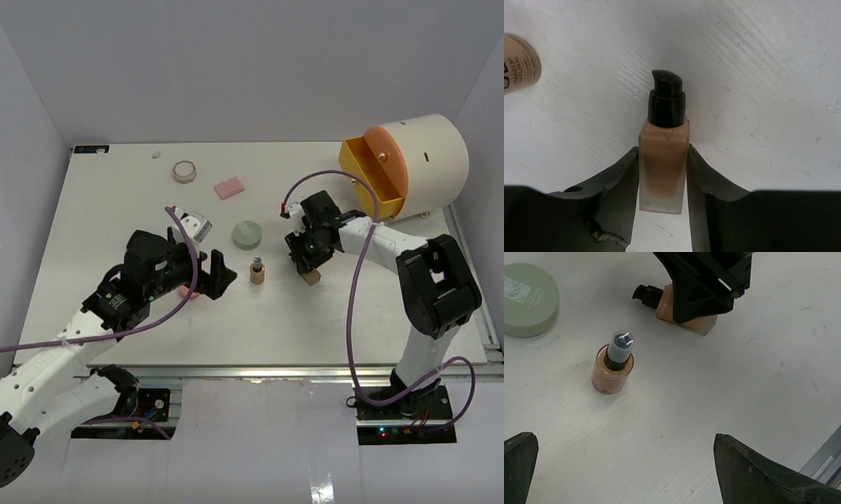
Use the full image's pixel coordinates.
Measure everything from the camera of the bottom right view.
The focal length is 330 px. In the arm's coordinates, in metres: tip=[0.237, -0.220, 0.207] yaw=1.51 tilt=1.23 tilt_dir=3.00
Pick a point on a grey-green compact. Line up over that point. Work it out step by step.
Grey-green compact: pixel (521, 299)
Going straight down, the gripper lands at: (587, 482)
Error right in the image ≈ -0.080 m
Error up in the image ≈ 0.178 m
Image right, in the arm's axes = (cos(yaw), sin(yaw)) = (cos(1.51), sin(1.51)) = (0.061, 0.998)
Image up, in the arm's axes = (-sin(yaw), cos(yaw)) = (-0.998, 0.061)
Move = error right * image right + error up * image up = -0.080 * (0.061, 0.998) + 0.178 * (-0.998, 0.061) = (-0.183, -0.069) m
Goal = tip + move = (0.237, -0.220) + (-0.183, -0.069) = (0.054, -0.289) m
Distance to move = sqrt((-0.183)^2 + (-0.069)^2) = 0.196 m
Lined up already (within 0.02 m)? 0.196 >= 0.02, so no
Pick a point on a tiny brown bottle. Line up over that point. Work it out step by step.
Tiny brown bottle: pixel (613, 365)
Going straight down, the gripper lands at: (587, 482)
Error right in the image ≈ 0.012 m
Error up in the image ≈ 0.100 m
Image right, in the arm's axes = (cos(yaw), sin(yaw)) = (cos(1.51), sin(1.51)) = (0.061, 0.998)
Image up, in the arm's axes = (-sin(yaw), cos(yaw)) = (-0.998, 0.061)
Move = error right * image right + error up * image up = 0.012 * (0.061, 0.998) + 0.100 * (-0.998, 0.061) = (-0.099, 0.018) m
Goal = tip + move = (0.237, -0.220) + (-0.099, 0.018) = (0.138, -0.202) m
Distance to move = sqrt((-0.099)^2 + 0.018^2) = 0.101 m
Lined up already (within 0.02 m)? 0.101 >= 0.02, so no
